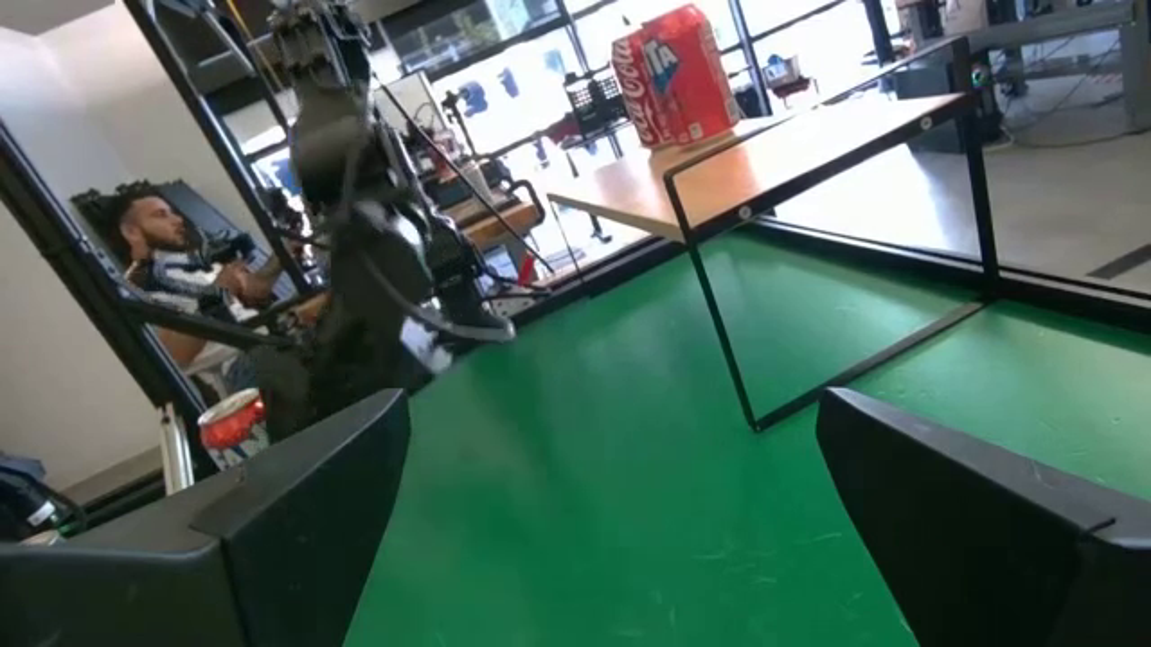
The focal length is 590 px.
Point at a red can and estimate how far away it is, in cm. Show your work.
Position in the image: (680, 53)
Opposite edges: (654, 86), (720, 64)
Apparent span = sqrt((720 - 654)^2 + (86 - 64)^2) = 70 px
True span: about 6.3 cm
Distance = focal length * true span / apparent span = 590 * 6.3 / 70 = 53.1 cm
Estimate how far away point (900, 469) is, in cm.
8.4
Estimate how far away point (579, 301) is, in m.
0.775
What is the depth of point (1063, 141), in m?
2.832
